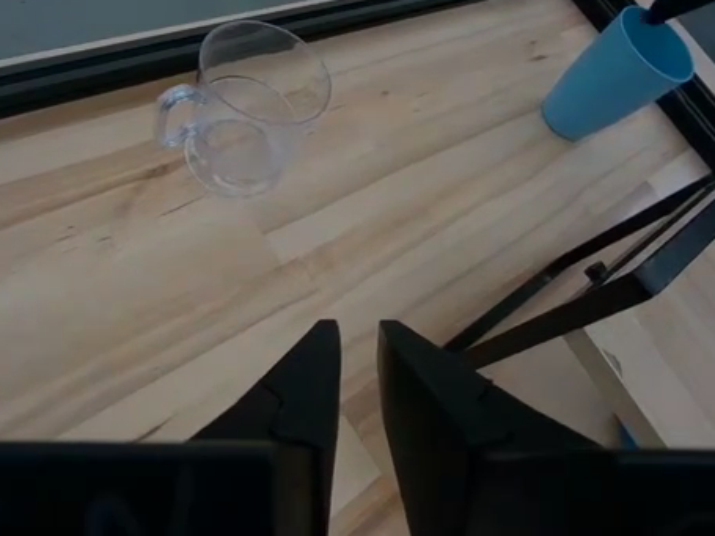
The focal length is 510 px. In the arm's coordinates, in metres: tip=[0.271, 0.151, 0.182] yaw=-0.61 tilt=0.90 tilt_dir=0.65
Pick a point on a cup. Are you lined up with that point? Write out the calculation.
Cup: at (612, 76)
Where the gripper would land if lowered vertically: (206, 459)
Gap right in the picture ≈ 0.289 m
Gap up in the picture ≈ 0.300 m
Picture right, in the arm's axes = (cos(yaw), sin(yaw)) = (cos(-0.61), sin(-0.61)) = (0.820, -0.573)
Picture up, in the arm's axes = (-sin(yaw), cos(yaw)) = (0.573, 0.820)
Move = gap right × picture right + gap up × picture up = 0.289 × (0.820, -0.573) + 0.300 × (0.573, 0.820) = (0.409, 0.080) m
New position = tip + move = (0.271, 0.151) + (0.409, 0.080) = (0.680, 0.231) m
Length of the move = √(0.409² + 0.080²) = 0.417 m
Lined up (within 0.02 m)? 0.417 ≥ 0.02, so no
